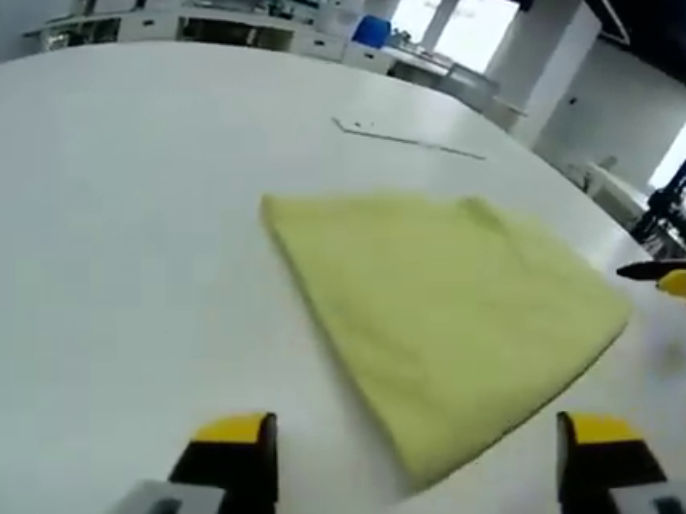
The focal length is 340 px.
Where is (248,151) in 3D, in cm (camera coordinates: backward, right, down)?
(-31.2, -9.5, -10.1)

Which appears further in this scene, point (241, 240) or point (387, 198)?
point (387, 198)

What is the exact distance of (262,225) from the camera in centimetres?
23.5

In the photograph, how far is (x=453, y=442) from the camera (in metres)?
0.138

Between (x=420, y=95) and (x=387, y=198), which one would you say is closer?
(x=387, y=198)

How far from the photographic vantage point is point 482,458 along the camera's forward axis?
13.9 cm

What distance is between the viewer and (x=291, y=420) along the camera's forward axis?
137 millimetres

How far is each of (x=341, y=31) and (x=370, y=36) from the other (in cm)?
28.8

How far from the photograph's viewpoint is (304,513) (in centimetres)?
10.6

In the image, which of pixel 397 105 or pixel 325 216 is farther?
pixel 397 105

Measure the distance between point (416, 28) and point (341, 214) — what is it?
737.7 cm

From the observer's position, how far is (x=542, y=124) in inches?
152.19

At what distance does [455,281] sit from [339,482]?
167mm

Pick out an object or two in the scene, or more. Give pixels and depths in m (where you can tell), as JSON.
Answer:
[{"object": "garment", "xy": [439, 318], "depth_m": 0.204}, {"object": "table", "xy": [77, 251]}]

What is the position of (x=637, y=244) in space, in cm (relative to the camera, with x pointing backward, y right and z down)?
(-60.0, 71.1, -4.1)

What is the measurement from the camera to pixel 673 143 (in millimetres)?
2699

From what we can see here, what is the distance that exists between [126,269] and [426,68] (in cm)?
304.4

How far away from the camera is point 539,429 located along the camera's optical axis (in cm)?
15.9
